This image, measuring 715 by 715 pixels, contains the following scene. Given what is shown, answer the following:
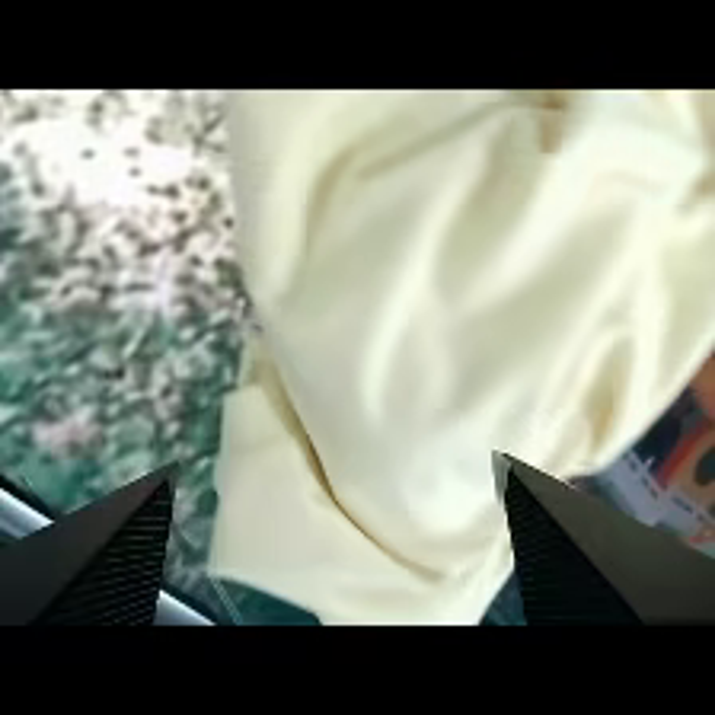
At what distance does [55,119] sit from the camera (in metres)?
0.25

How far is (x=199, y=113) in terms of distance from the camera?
26.8cm

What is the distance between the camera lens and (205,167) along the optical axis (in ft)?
0.90

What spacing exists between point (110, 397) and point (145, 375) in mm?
15

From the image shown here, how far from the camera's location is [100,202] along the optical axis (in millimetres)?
262

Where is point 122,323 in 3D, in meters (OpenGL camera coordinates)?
(-0.076, 0.017, -0.278)

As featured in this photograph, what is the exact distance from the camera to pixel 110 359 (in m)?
0.28

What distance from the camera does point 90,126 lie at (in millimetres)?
254

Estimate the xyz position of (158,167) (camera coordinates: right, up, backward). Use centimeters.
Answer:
(-6.1, 7.1, -26.7)

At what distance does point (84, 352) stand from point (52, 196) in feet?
0.18

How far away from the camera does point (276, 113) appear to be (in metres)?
0.27

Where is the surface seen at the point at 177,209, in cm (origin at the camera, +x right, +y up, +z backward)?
(-5.6, 5.8, -27.4)

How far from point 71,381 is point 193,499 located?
6.9cm

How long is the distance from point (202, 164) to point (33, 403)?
0.342 ft

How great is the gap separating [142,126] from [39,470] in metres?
0.13

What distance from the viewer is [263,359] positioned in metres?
0.30

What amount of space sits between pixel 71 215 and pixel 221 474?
0.373ft

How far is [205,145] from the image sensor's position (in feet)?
0.89
